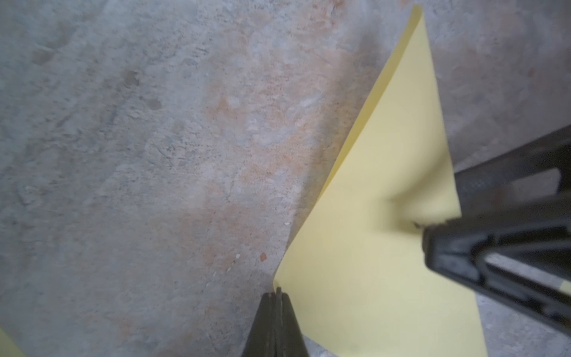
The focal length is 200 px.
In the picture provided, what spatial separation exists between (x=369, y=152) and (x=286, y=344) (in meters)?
0.077

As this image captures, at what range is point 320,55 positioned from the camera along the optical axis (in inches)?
3.59

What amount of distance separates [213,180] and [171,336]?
0.217 ft

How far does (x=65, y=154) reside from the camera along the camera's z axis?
80mm

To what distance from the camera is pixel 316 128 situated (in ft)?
0.302

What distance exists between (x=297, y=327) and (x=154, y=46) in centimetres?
11.7

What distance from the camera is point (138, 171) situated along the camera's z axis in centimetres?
8.4

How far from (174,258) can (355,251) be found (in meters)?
0.081

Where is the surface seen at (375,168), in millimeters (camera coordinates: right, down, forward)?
(44, -7, 90)

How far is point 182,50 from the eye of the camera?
0.084 meters

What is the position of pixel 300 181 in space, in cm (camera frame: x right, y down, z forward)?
(1.0, -0.2, 9.2)

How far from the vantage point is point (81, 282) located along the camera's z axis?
8.2 cm

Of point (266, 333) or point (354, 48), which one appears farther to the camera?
point (354, 48)

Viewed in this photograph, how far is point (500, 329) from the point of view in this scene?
10.8cm

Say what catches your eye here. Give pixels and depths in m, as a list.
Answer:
- sheet (371,216): 0.092 m

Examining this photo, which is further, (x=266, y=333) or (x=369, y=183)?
(x=369, y=183)

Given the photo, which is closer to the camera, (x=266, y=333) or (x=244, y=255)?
(x=266, y=333)

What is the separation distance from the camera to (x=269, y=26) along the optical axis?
8.8 cm
